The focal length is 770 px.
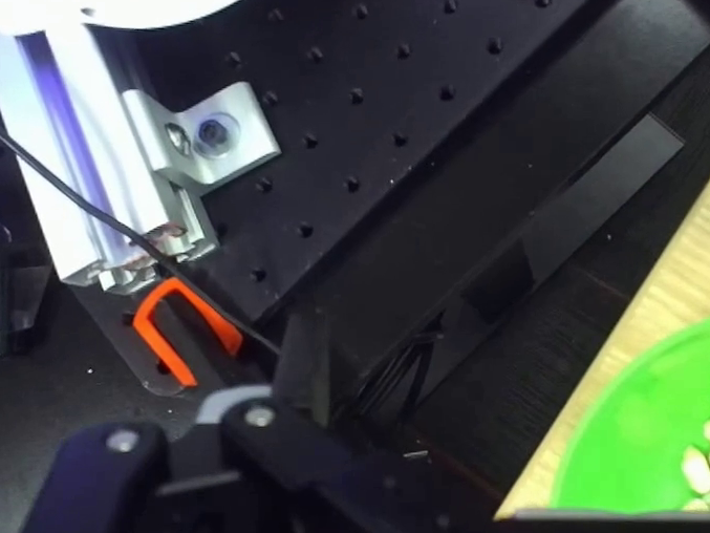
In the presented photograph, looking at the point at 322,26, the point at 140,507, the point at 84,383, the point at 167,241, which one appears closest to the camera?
the point at 140,507

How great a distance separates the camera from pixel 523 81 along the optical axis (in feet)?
0.950

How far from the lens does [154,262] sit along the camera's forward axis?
283mm

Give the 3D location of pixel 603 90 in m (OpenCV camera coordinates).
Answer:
(0.094, -0.067, 0.286)

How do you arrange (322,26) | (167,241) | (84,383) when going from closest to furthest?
(167,241) → (322,26) → (84,383)

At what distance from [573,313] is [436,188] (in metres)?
0.083

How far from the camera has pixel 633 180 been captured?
306 mm

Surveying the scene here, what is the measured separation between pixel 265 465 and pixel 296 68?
0.740 ft

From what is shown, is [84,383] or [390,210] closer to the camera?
[390,210]

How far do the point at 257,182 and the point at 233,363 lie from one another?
0.070m

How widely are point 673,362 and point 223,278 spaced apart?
0.578 feet

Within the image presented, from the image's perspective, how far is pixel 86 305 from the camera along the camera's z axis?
0.321m

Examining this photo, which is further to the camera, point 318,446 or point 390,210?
point 390,210

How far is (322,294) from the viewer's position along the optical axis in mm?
298

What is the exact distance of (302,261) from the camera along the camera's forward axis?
0.954 feet

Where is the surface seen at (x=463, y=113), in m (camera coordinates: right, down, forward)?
(0.041, -0.057, 0.285)

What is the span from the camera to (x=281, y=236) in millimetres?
294

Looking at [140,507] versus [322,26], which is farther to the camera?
[322,26]

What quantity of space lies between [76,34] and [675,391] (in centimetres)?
26.0

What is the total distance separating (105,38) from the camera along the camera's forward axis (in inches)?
11.39

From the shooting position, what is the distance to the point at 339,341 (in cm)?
29.4

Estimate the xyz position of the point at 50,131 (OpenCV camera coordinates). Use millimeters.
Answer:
(-106, -48, 276)

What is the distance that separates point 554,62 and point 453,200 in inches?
2.60
